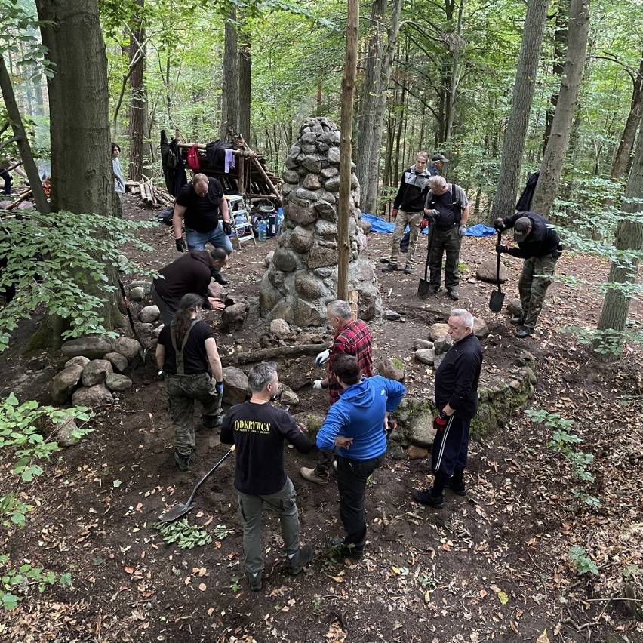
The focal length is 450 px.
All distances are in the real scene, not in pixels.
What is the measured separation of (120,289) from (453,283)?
5065 millimetres

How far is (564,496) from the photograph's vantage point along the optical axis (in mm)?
4457

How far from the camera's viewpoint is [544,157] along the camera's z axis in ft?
29.8

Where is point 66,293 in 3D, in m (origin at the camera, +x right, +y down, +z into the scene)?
(-2.04, -0.22, 3.58)

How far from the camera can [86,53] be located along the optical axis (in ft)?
16.7

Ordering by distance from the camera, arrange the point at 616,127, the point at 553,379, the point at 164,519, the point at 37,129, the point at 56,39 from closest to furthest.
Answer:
1. the point at 164,519
2. the point at 56,39
3. the point at 553,379
4. the point at 616,127
5. the point at 37,129

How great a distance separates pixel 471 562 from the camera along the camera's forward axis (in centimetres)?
381

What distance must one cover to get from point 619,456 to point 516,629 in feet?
8.15

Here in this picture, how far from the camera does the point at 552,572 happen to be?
3748 mm

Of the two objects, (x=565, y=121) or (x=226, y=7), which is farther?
(x=565, y=121)

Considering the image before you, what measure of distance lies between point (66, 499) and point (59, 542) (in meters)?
0.47

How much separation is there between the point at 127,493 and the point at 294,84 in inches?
490

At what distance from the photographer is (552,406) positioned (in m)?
5.54

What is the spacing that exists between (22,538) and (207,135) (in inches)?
988

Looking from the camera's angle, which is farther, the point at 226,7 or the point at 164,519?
the point at 226,7

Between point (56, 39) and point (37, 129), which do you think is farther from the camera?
point (37, 129)

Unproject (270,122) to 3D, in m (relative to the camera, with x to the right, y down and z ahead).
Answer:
(-2.40, -9.36, 21.16)

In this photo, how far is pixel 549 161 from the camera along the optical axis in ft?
29.1

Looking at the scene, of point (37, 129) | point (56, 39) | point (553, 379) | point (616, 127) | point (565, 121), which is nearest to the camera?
point (56, 39)

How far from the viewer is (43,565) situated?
12.2 feet

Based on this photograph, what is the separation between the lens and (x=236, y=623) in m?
3.29

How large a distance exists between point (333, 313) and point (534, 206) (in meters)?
7.27

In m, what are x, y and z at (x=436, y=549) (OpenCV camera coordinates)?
(1.00, 1.98, 3.90)
